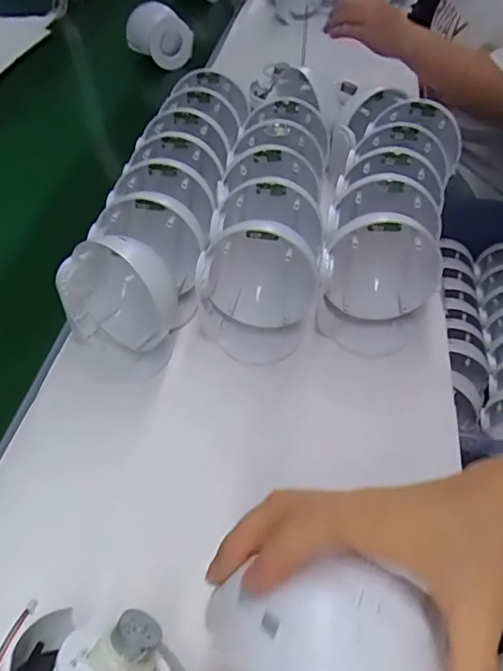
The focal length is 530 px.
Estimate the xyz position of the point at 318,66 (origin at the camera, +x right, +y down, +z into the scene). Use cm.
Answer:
(11.3, -45.1, 88.9)

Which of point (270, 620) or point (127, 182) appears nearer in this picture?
point (270, 620)

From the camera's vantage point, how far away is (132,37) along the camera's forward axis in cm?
95.9

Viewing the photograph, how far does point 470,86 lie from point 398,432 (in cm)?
60.1

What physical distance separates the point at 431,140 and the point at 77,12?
3.332 feet

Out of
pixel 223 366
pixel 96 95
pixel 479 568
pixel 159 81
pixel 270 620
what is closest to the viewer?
pixel 270 620

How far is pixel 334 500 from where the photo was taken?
0.859 ft

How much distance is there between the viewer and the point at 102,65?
1.32 metres

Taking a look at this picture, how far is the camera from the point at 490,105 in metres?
0.86

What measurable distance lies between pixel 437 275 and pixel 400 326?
0.06 meters

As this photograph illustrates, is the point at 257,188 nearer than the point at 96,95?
Yes

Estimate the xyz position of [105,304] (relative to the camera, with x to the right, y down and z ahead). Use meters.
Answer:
(-0.140, -0.030, 0.511)

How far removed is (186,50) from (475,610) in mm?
976

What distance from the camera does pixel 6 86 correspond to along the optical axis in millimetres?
1206

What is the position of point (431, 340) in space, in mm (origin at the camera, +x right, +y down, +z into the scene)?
(177, 5, 521)

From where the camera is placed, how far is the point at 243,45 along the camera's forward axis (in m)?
1.09

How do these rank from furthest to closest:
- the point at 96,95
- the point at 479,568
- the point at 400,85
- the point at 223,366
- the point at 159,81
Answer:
the point at 96,95, the point at 159,81, the point at 400,85, the point at 223,366, the point at 479,568

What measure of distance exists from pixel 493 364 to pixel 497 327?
60 mm

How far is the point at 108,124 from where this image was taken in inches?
56.11

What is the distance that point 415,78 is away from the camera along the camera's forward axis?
2.642ft

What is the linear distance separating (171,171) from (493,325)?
59.0 cm

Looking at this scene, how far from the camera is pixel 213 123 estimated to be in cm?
60.7

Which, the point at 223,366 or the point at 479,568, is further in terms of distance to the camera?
the point at 223,366
